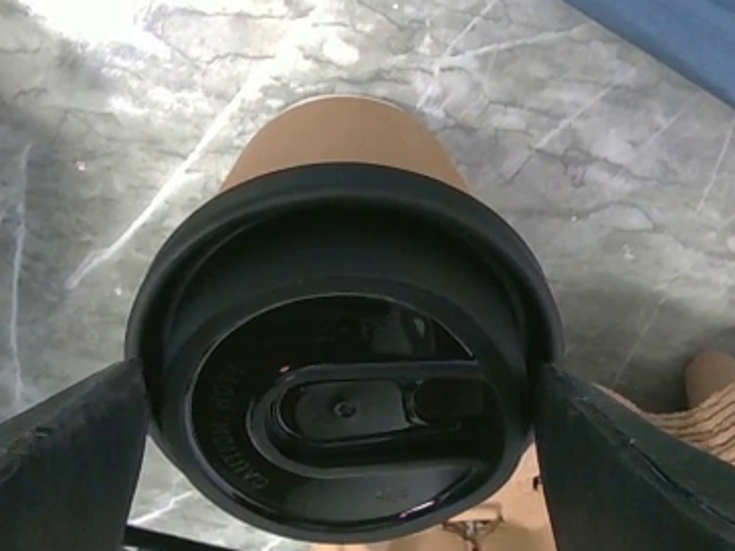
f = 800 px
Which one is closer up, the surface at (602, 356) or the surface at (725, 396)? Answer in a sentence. Between the surface at (602, 356) and the surface at (725, 396), the one that comes first in depth is the surface at (725, 396).
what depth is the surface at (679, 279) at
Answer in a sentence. From where the picture was taken, the surface at (679, 279) is about 26.3 centimetres away.
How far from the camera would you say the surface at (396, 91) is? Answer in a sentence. From the viewpoint of this photo, the surface at (396, 91) is 22.6 centimetres away.
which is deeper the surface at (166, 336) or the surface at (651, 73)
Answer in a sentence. For the surface at (166, 336) versus the surface at (651, 73), the deeper object is the surface at (651, 73).
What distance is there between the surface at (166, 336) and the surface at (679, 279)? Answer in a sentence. The estimated distance from the surface at (679, 279) to the surface at (166, 336) is 18.1 centimetres.
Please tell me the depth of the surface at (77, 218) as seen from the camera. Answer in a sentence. The surface at (77, 218) sits 24.3 centimetres from the camera.
